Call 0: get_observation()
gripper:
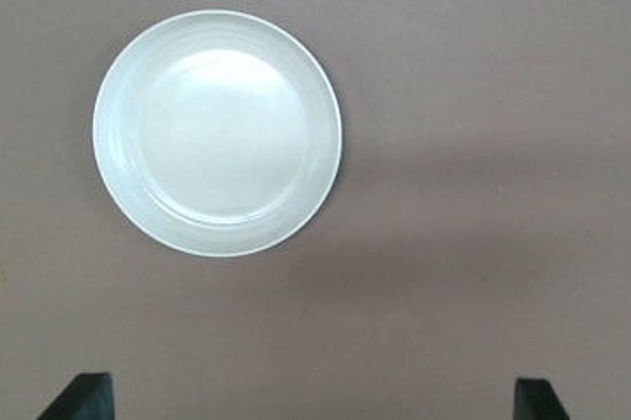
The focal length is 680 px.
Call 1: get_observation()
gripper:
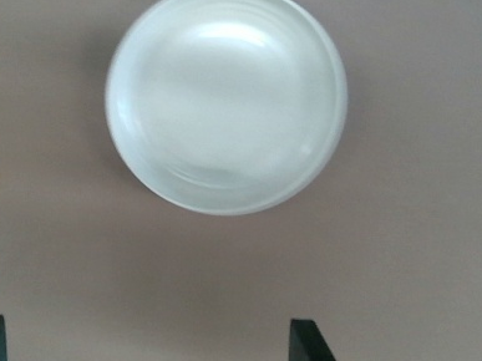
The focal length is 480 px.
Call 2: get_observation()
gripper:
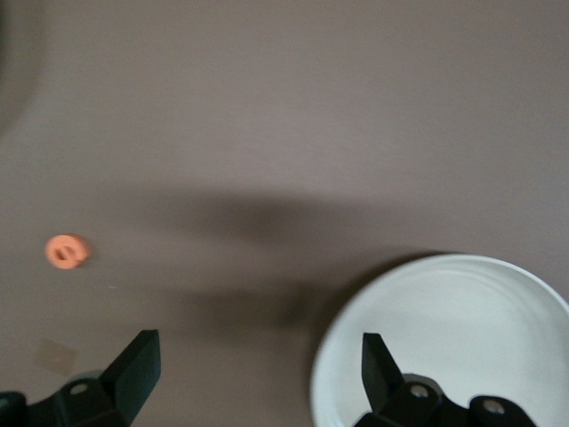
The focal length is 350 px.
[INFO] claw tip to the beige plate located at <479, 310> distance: 183 millimetres.
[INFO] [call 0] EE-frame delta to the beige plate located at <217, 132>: Left by 107 millimetres / up by 24 millimetres / forward by 404 millimetres.
